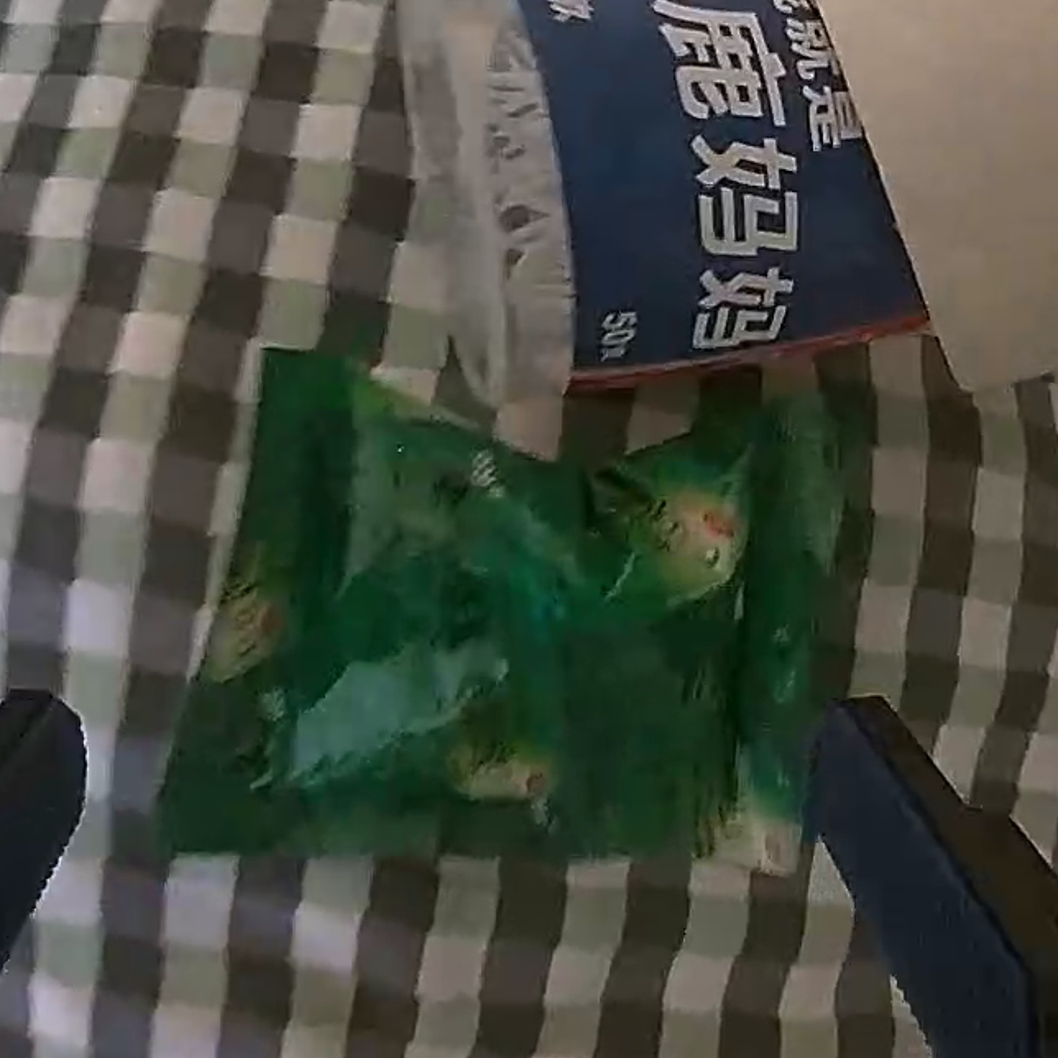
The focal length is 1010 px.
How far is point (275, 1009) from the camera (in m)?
0.114
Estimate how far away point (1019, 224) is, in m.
0.087
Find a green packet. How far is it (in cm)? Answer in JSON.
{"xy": [469, 643], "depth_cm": 10.6}
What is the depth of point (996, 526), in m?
0.133
